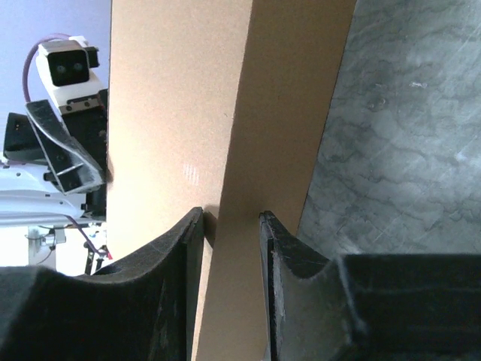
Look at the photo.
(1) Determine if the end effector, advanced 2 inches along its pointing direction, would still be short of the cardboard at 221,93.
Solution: no
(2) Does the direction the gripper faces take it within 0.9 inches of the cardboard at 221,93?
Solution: no
